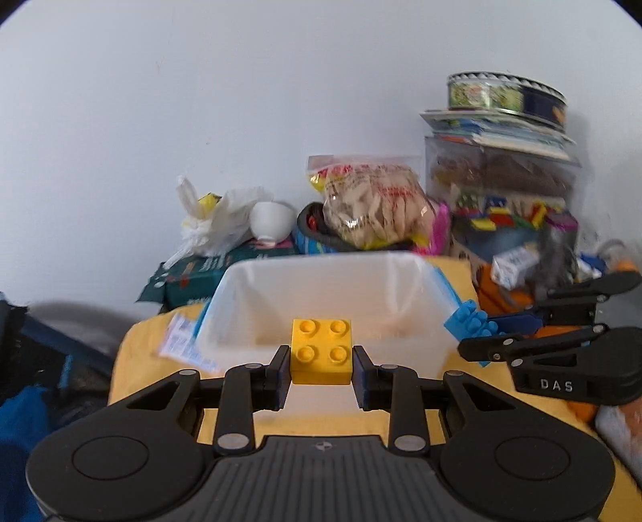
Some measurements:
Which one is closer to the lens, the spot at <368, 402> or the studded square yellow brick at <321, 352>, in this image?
The spot at <368, 402>.

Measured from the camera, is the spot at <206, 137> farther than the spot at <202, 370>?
Yes.

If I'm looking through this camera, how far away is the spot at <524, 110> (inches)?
Around 13.6 inches.

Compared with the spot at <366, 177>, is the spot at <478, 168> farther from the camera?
No.

